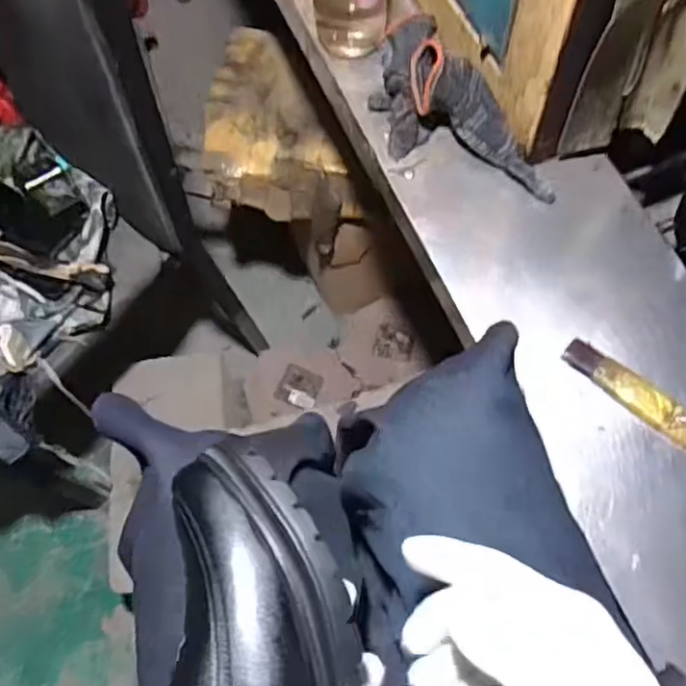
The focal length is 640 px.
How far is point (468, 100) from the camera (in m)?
0.592
